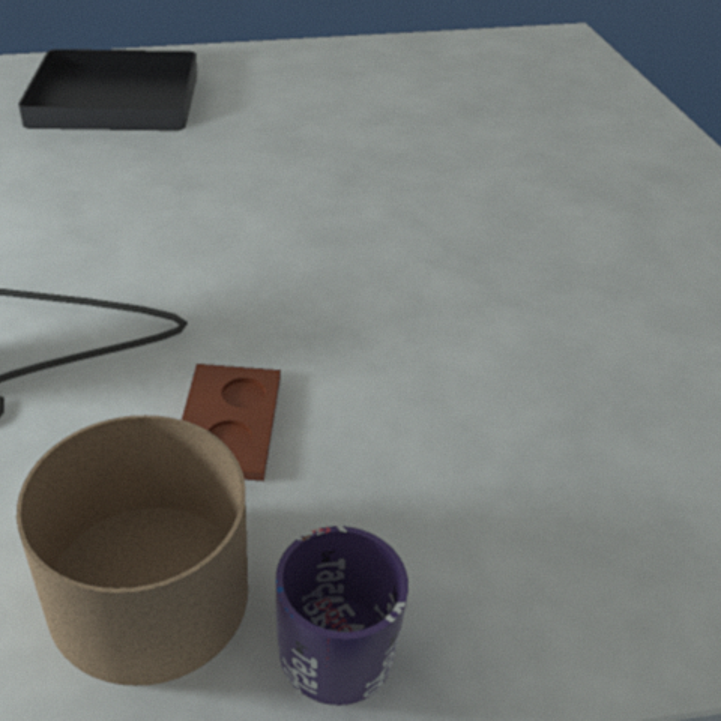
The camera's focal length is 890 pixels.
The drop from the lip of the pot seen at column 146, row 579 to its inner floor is 0.075m.
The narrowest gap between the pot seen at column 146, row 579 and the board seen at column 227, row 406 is 0.030m.
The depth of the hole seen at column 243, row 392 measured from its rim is 0.005m.
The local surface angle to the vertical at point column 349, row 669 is 1 deg.
